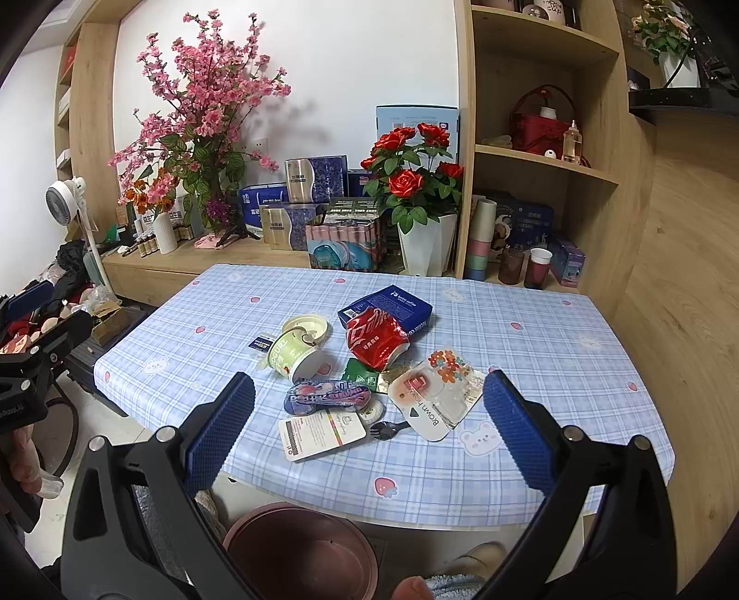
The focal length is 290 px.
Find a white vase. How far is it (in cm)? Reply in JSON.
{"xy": [427, 244], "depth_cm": 73.5}
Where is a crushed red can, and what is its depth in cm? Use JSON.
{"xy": [375, 338], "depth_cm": 47.5}
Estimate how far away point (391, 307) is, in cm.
56.2
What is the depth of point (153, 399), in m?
0.382
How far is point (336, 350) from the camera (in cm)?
51.7
